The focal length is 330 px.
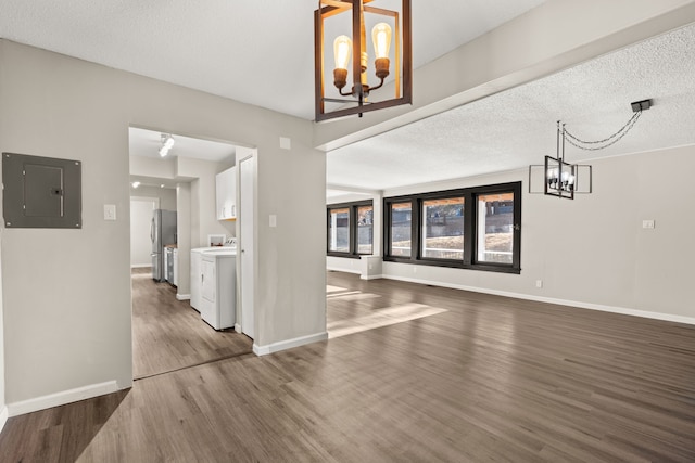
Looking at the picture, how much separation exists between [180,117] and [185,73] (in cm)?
37

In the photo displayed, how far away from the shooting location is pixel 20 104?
215 centimetres

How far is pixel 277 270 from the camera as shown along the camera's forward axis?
333 cm

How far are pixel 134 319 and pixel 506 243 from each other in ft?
21.8

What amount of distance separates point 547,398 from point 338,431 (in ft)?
5.19

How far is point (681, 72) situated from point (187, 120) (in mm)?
3880

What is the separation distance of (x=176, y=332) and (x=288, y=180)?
2.36 meters

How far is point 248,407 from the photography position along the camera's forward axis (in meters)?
2.26

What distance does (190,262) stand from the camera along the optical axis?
5.59m

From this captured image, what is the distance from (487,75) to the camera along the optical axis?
2.04 meters

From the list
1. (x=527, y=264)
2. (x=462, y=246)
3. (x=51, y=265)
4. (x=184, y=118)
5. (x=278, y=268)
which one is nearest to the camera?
(x=51, y=265)

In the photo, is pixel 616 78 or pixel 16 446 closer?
pixel 16 446

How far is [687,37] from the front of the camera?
200 cm

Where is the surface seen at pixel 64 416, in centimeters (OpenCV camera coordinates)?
(-186, 122, 213)

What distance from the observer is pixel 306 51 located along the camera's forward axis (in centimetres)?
224

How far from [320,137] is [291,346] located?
223cm

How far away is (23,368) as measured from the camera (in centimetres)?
216

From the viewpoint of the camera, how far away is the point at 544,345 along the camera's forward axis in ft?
11.7

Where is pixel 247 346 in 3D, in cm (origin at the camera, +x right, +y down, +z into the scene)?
(-108, 123, 348)

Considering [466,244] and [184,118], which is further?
[466,244]

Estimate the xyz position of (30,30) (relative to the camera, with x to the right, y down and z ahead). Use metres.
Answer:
(-1.96, -1.24, 2.01)

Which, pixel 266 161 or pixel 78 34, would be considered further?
pixel 266 161

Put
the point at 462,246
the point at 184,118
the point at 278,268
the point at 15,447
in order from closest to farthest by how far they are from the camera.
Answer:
the point at 15,447, the point at 184,118, the point at 278,268, the point at 462,246
